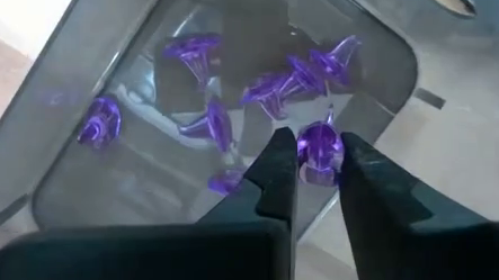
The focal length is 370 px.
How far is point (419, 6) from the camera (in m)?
0.166
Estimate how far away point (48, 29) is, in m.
0.155
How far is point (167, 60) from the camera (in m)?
0.160
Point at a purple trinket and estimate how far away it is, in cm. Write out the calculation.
Location: (103, 119)
Endpoints: (86, 117), (120, 130)
Apparent size = √((120 − 86)² + (130 − 117)²) = 36 px
Physical size ≈ 1.6 cm
Depth = focal length × physical size ÷ apparent size = 370 × 1.6 ÷ 36 = 16.4 cm
